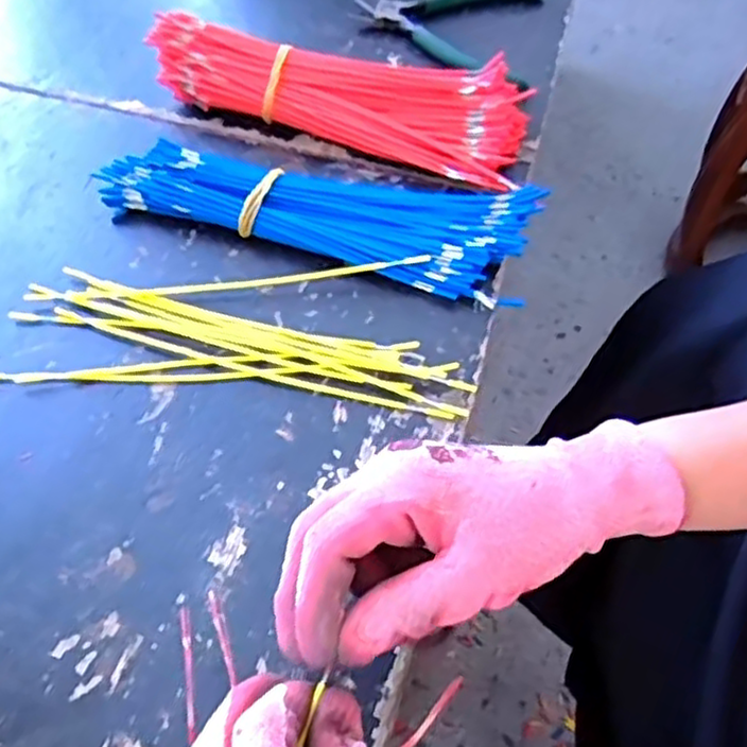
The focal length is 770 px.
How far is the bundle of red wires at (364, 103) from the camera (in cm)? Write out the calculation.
Edges: (152, 24), (526, 131)
True size ≈ 25.9 cm
Size in pixels = √((526 − 152)² + (131 − 24)²) = 389 px
Depth = focal length × true size ÷ size in pixels = 770 × 25.9 ÷ 389 = 51.3 cm
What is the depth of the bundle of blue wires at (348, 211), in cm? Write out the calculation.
Edges: (98, 191), (524, 243)
True size ≈ 26.2 cm
Size in pixels = √((524 − 98)² + (243 − 191)²) = 429 px
Depth = focal length × true size ÷ size in pixels = 770 × 26.2 ÷ 429 = 47.0 cm
